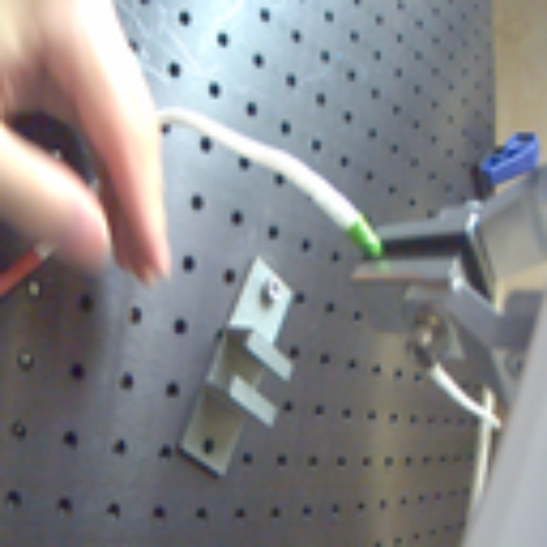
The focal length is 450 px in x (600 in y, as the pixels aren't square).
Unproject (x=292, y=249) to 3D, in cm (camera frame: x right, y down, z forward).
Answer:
(0.9, -1.2, 26.8)

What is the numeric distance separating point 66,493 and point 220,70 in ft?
0.610

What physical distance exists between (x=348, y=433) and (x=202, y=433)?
10.9 cm

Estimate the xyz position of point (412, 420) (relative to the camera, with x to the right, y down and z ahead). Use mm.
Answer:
(107, 86, 339)

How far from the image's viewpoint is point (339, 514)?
0.942 feet

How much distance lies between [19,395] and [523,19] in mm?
1336

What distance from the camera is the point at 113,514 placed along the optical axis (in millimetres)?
203

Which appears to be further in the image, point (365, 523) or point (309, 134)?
point (365, 523)

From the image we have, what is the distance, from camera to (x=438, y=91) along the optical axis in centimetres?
36.4

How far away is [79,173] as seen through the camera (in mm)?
194

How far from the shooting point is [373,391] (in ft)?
1.007

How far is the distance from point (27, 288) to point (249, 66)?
154 mm

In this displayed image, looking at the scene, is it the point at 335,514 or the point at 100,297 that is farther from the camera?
the point at 335,514

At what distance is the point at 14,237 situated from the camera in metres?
0.177

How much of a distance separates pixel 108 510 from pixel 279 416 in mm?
107

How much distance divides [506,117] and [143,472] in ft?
3.698

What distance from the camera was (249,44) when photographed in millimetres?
253

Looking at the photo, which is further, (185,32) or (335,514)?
(335,514)

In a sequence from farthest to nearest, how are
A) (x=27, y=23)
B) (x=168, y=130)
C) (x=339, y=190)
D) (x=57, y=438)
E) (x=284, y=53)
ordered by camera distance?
(x=339, y=190), (x=284, y=53), (x=168, y=130), (x=57, y=438), (x=27, y=23)

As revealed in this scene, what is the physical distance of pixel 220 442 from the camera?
0.764ft

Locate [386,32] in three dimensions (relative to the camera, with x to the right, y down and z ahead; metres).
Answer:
(0.085, -0.144, 0.325)

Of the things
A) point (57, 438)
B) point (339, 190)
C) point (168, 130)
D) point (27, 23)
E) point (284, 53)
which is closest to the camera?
point (27, 23)

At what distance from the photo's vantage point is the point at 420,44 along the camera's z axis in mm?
352
